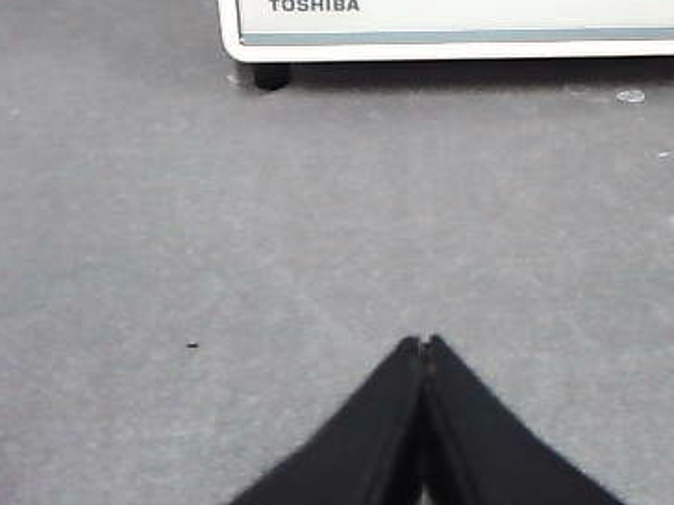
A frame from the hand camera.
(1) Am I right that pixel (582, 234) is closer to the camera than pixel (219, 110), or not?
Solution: yes
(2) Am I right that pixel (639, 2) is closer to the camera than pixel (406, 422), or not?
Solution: no
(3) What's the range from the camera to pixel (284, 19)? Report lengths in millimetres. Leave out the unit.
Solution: 389
